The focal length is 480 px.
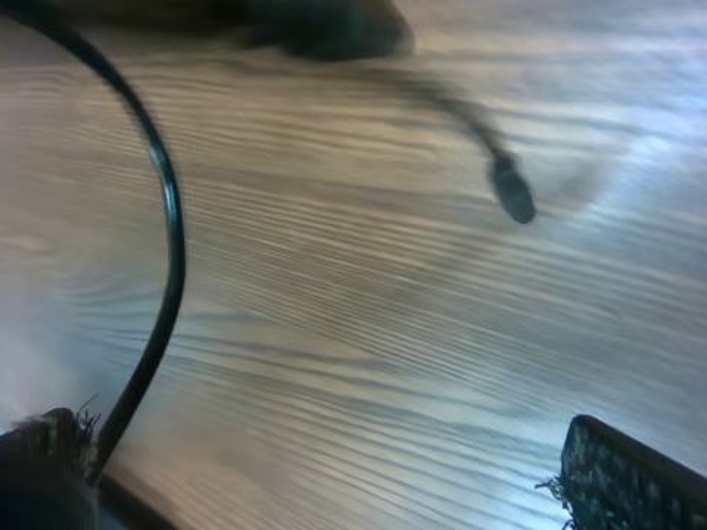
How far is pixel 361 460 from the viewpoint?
27.5 centimetres

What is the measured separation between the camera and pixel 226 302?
0.32 meters

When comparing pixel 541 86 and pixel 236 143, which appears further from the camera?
pixel 236 143

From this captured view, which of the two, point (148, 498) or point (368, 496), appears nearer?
point (368, 496)

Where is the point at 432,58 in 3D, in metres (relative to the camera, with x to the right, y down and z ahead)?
(0.036, -0.095, 0.221)

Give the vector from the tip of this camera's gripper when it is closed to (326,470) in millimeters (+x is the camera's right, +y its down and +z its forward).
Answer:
(-13, 90, 195)

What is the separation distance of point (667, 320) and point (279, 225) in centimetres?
19.6

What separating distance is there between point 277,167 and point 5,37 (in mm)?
368

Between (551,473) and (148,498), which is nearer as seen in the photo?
(551,473)

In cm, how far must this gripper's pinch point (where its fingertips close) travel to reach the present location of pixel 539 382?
14.9

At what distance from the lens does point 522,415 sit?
22.2 centimetres

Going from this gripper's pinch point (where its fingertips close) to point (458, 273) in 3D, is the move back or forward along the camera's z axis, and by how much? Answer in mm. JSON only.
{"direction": "forward", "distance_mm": 134}

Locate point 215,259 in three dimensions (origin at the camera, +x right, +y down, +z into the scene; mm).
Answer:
(-93, -3, 318)

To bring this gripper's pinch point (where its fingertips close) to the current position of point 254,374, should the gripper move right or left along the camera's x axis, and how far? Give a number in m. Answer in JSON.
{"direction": "left", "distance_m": 0.062}

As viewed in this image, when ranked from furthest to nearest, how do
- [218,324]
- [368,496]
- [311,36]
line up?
[218,324] > [368,496] > [311,36]

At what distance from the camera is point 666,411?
19.1 centimetres

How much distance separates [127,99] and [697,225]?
356mm

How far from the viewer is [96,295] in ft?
1.34

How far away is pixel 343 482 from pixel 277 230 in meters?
0.15

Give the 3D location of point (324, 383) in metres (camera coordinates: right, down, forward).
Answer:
(-0.017, 0.070, 0.282)

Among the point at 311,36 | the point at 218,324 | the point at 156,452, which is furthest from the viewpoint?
the point at 156,452

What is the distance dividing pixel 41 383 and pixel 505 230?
1.665 feet

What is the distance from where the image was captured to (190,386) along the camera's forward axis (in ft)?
1.16

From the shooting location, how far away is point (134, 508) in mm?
415

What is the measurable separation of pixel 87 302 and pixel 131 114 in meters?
0.18

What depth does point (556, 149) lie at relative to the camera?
0.654 ft

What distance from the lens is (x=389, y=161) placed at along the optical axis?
0.789ft
